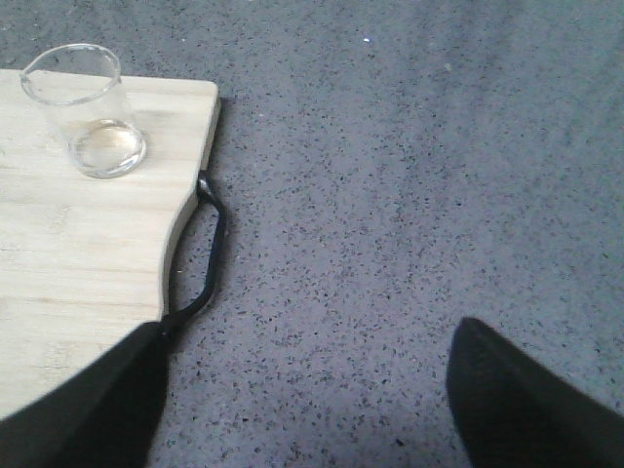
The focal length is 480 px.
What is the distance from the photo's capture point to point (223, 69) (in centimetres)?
37.4

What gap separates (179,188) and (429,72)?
0.222 metres

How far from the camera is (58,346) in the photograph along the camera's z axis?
22.5 cm

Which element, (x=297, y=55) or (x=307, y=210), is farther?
(x=297, y=55)

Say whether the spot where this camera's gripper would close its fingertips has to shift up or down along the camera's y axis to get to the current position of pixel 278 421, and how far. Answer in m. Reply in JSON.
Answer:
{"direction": "down", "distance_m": 0.061}

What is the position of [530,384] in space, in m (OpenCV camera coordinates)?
(0.037, 0.028, 0.084)

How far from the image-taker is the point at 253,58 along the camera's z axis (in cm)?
38.3

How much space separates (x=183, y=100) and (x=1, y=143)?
113 millimetres

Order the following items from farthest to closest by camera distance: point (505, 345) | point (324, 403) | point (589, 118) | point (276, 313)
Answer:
point (589, 118) → point (276, 313) → point (324, 403) → point (505, 345)

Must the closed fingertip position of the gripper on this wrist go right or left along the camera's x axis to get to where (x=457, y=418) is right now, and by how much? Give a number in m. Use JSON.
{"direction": "right", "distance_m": 0.032}

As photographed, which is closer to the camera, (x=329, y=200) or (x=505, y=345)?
(x=505, y=345)

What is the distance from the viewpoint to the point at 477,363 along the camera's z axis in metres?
0.100

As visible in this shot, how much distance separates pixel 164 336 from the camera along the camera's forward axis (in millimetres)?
106

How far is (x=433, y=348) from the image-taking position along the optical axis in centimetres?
24.9

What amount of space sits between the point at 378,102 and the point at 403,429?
0.755 ft

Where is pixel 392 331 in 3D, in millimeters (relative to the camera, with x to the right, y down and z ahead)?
(40, 57, 253)

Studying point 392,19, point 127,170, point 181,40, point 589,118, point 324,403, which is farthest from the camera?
point 392,19

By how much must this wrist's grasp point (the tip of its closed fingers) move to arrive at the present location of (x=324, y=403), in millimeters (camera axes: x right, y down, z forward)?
(3, 55, 114)

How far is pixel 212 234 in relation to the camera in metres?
0.284

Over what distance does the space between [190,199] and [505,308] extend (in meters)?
0.189

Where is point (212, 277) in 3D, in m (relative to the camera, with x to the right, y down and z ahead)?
(-0.056, 0.029, 0.258)

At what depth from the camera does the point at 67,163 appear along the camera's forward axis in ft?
0.950

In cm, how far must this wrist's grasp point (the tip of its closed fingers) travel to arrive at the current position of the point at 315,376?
12.9

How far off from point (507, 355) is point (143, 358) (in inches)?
2.82

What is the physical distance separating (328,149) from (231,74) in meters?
0.107

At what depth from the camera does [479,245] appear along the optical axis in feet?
0.943

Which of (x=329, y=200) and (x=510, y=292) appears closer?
(x=510, y=292)
